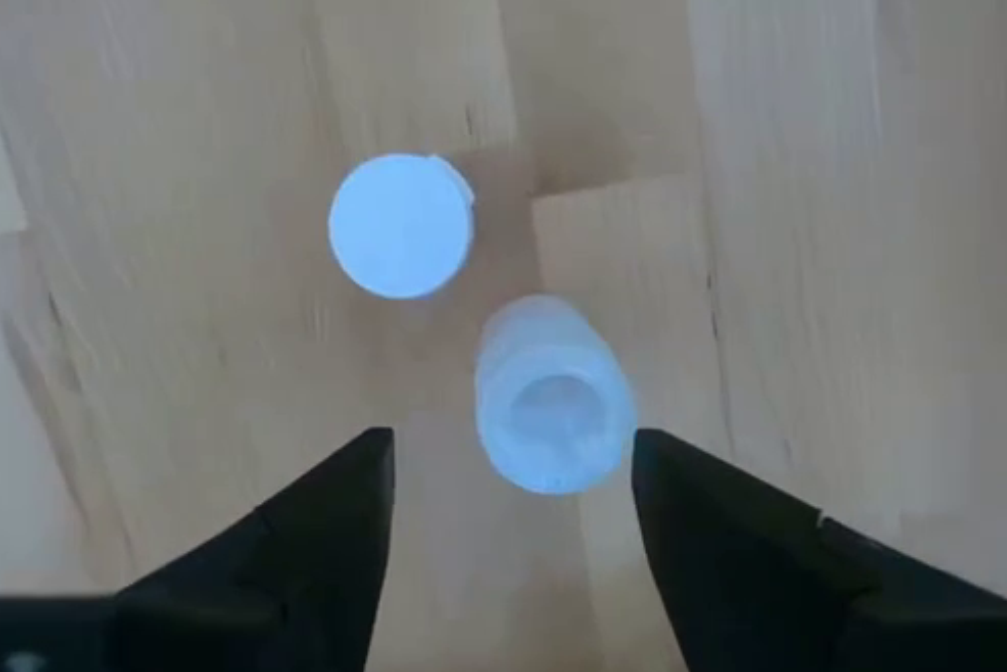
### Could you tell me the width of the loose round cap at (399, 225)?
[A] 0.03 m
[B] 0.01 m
A

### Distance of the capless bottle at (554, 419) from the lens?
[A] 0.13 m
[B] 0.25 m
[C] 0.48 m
A

